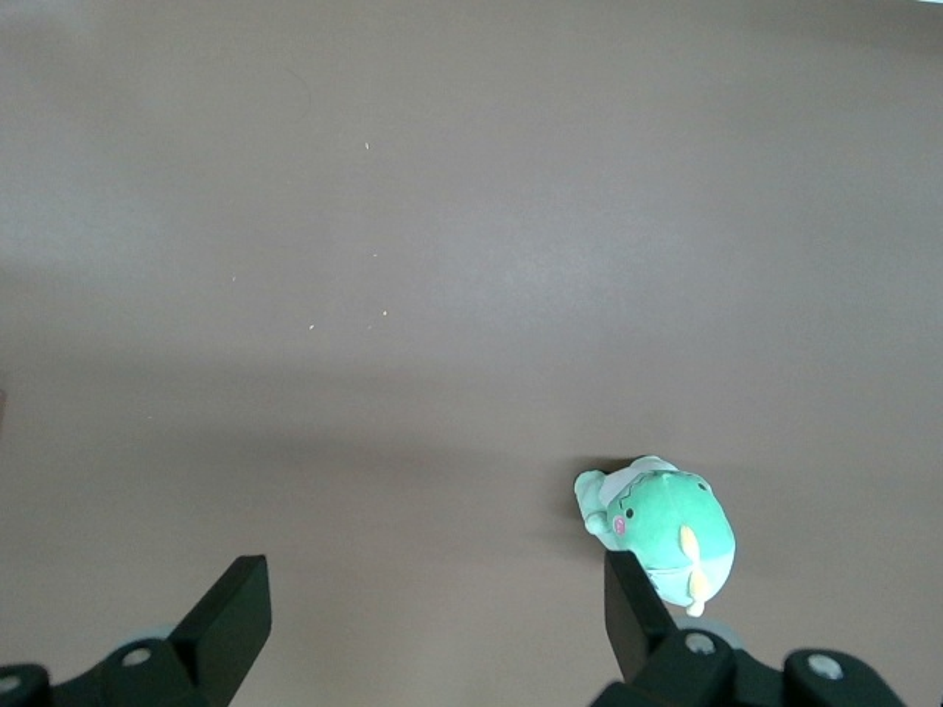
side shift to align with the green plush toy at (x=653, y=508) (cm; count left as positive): -16.3
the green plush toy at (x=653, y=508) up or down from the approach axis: down
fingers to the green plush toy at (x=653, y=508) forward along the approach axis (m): 0.301
